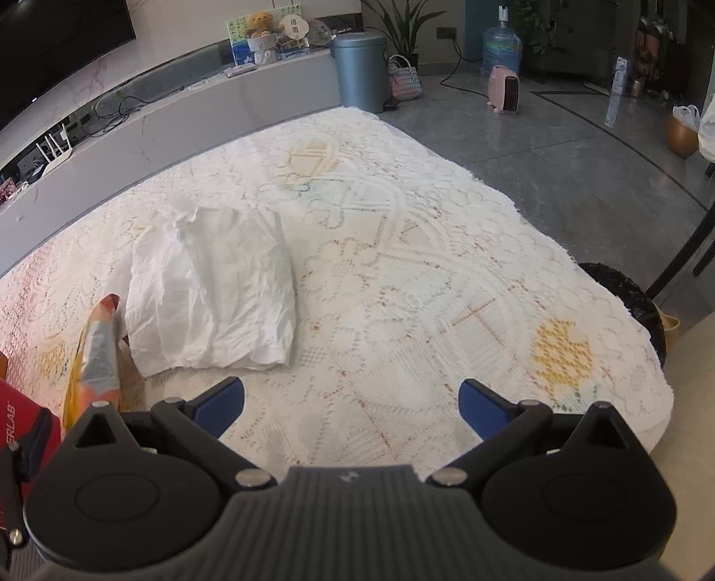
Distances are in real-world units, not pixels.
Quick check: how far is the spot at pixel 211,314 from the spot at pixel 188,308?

1.7 centimeters

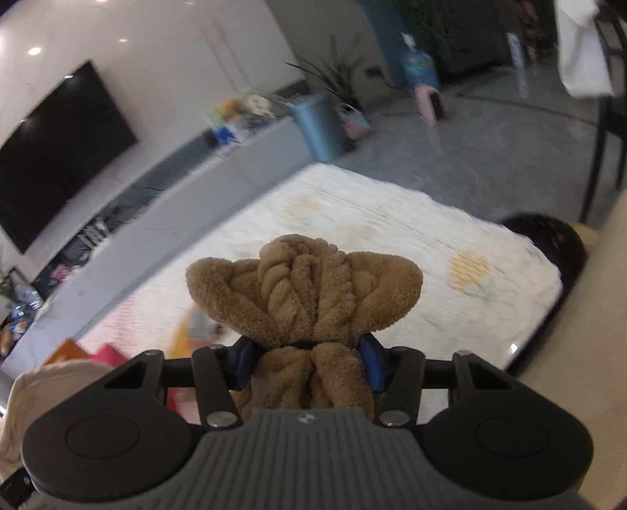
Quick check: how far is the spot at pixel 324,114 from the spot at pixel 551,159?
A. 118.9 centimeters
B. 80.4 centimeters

A

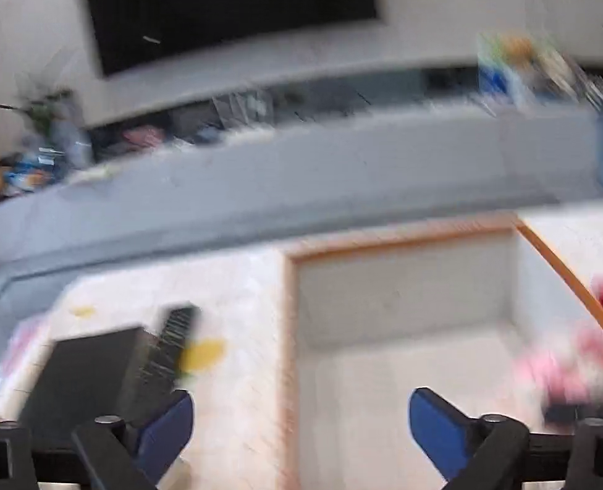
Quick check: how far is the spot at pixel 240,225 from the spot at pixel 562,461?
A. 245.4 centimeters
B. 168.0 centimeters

B

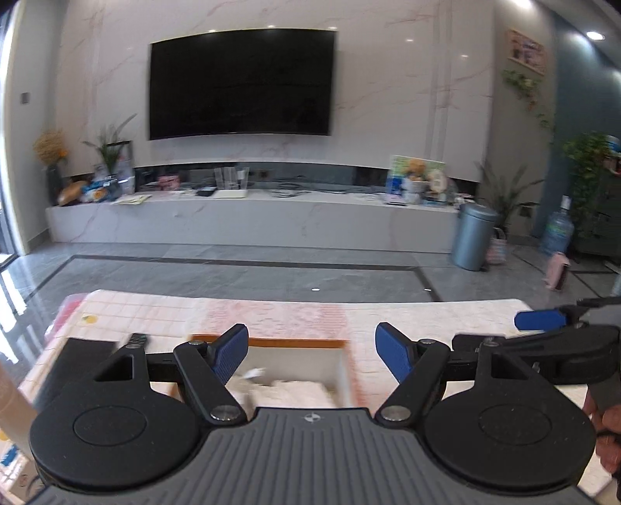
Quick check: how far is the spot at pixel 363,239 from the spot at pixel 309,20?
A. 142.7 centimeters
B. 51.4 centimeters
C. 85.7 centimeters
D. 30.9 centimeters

A

